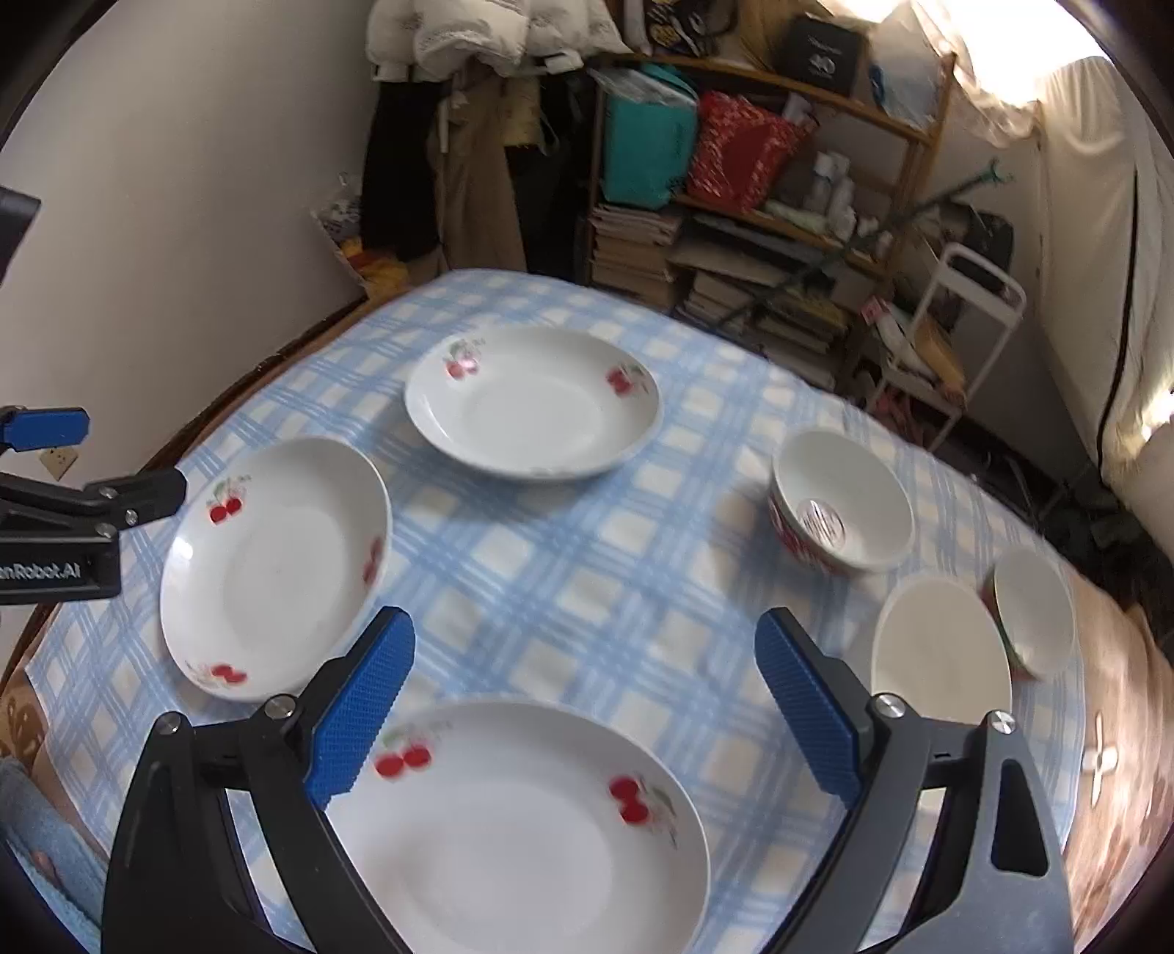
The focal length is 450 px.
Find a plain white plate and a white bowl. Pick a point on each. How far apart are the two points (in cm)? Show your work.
Plain white plate: pixel (527, 402), depth ≈ 34.9 cm
White bowl: pixel (833, 492), depth ≈ 29.9 cm
Gap in the image plane ≈ 23.9 cm
Depth gap = 34.9 - 29.9 = 5.0 cm
Distance = sqrt(gap in the image plane^2 + depth gap^2) = sqrt(23.9^2 + 5.0^2) = 24.4 cm
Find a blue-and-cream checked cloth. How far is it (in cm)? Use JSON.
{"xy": [613, 597], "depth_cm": 24.8}
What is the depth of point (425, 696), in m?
0.212
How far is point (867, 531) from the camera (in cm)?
27.8
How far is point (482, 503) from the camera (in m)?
0.281
